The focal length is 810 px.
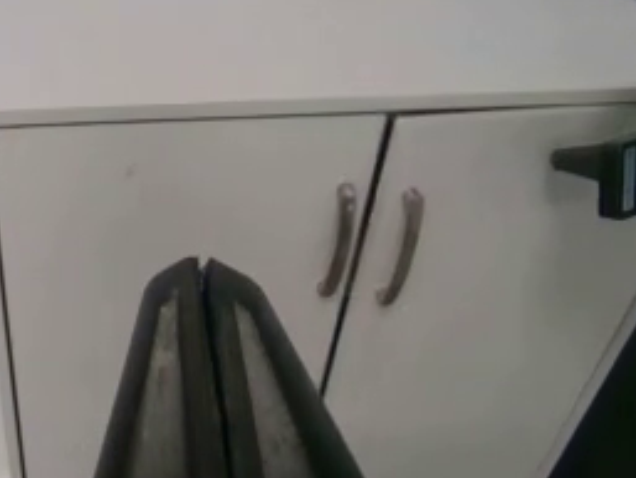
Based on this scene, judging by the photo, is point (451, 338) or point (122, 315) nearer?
point (122, 315)

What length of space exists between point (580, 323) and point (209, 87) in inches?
15.52

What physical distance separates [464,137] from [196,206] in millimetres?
180

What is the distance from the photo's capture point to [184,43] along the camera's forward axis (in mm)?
549

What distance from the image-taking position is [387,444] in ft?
2.469

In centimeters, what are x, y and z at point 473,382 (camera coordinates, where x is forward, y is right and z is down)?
(73.2, 13.0, 12.5)

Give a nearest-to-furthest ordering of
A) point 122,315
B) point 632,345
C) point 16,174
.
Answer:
point 16,174, point 122,315, point 632,345

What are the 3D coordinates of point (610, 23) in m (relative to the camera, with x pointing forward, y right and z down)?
(0.687, 0.211, -0.159)

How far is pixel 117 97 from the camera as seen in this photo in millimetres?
467

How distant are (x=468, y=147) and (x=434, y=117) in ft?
0.125

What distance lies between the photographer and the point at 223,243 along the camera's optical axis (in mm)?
549

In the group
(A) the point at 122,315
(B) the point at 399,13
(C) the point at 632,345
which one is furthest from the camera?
(C) the point at 632,345

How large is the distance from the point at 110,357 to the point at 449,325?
10.73 inches

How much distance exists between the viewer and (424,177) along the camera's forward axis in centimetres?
57.5

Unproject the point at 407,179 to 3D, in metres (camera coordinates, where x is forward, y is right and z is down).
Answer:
(0.571, 0.056, -0.038)

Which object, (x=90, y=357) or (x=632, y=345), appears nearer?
(x=90, y=357)

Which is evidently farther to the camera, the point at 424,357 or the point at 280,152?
the point at 424,357

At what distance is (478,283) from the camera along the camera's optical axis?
656 mm

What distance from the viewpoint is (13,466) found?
59.7cm

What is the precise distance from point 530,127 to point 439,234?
91 mm

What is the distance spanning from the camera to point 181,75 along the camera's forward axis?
0.503 m

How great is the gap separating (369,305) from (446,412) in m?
0.172

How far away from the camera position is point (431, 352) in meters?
0.691
